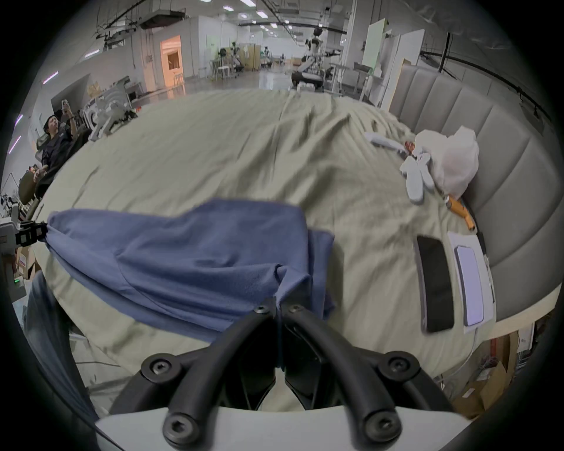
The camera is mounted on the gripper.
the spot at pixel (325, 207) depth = 24.2 centimetres
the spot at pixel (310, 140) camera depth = 34.9 centimetres
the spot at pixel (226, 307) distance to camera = 14.9 centimetres
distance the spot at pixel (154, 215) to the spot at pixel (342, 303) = 29.1 centimetres
